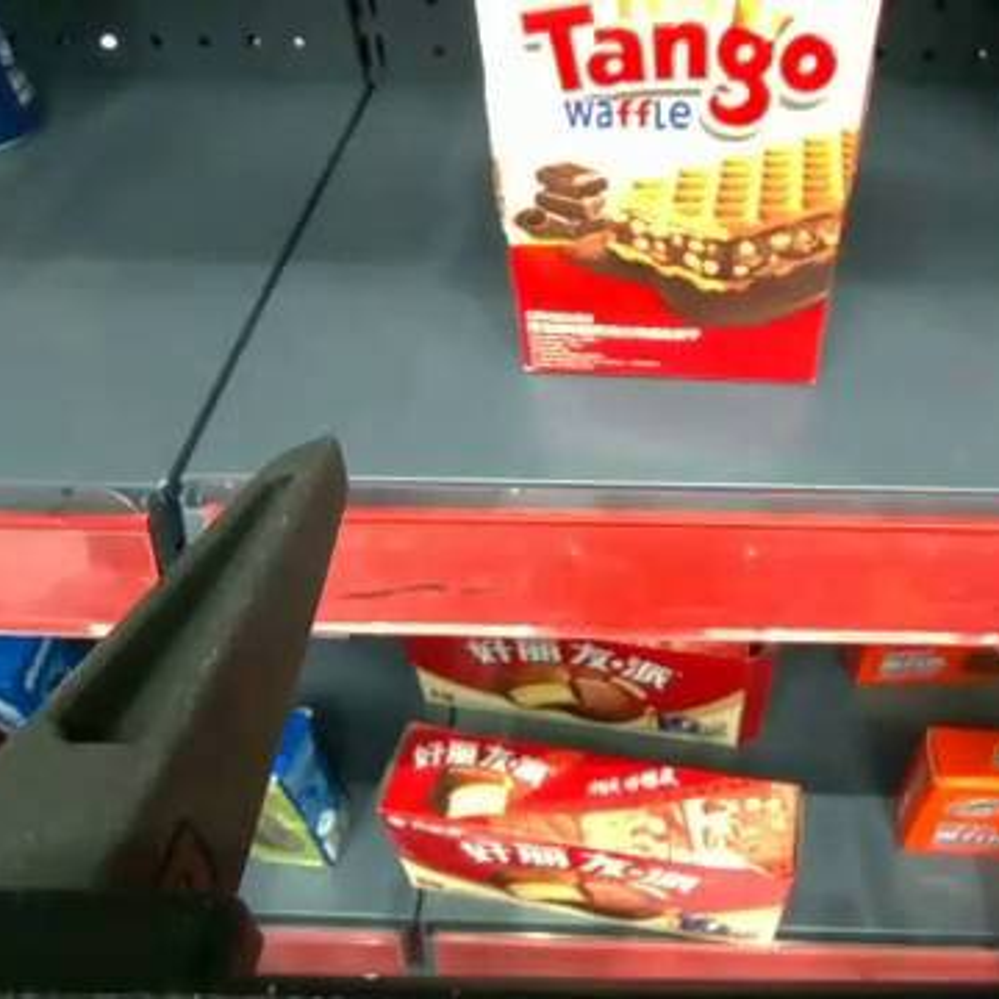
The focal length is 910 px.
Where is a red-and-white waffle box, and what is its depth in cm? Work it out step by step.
Pixel: (672, 689)
Endpoints: (421, 684), (768, 696)
Span in pixels = √((768 - 421)² + (696 - 684)²) = 347 px
True span ≈ 26.5 cm
Distance = focal length × true span / span in pixels = 910 × 26.5 / 347 = 69.5 cm
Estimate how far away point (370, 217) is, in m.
0.394
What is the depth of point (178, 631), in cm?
8.8
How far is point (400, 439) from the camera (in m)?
0.302
